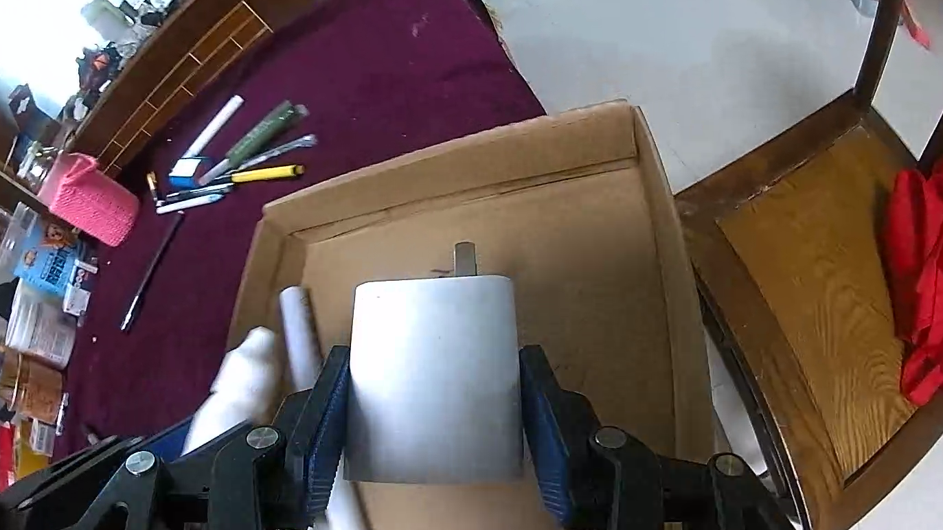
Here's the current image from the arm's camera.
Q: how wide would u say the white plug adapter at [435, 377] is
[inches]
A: 1.7
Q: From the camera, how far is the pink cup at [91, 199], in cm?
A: 39.1
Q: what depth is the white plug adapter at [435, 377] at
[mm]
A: 102
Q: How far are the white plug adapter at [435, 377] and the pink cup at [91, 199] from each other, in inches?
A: 20.3
